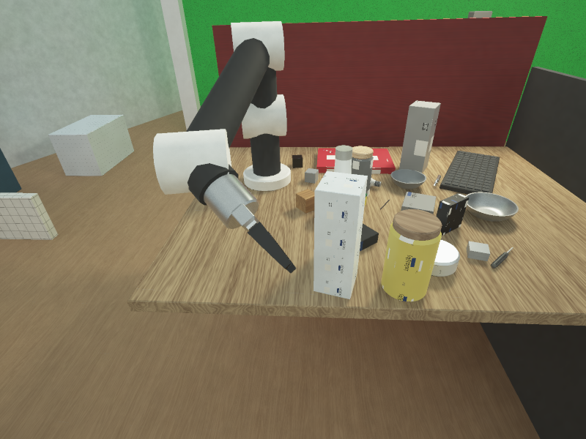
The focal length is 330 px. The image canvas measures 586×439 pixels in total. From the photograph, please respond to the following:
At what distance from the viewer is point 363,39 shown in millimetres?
1083

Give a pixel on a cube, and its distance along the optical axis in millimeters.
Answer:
(305, 200), 813 millimeters

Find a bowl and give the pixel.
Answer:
[491, 206]

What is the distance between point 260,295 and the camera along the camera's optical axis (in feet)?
1.959

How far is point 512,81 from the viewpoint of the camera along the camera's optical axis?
3.684 ft

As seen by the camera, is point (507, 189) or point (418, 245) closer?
point (418, 245)

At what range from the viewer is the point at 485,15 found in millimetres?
1630

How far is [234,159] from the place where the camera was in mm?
1157

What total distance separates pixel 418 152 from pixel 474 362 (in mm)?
829

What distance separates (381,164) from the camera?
1.033 meters

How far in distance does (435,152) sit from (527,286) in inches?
26.48

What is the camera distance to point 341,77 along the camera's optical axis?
115.0 centimetres

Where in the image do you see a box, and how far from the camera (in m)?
[338,232], 0.515 m

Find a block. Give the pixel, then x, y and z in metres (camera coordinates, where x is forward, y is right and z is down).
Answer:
[311, 175], at (0.967, 0.055, -0.129)

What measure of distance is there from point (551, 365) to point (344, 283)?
32.85 inches

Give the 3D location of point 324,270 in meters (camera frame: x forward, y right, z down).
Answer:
(0.566, 0.055, 0.088)

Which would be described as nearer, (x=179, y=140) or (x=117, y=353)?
(x=179, y=140)

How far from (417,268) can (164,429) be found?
1004 mm

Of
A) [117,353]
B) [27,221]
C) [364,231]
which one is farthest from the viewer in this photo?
[27,221]

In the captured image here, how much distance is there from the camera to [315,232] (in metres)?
0.530

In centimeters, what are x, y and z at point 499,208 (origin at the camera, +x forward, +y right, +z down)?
(81.3, 51.5, -2.8)
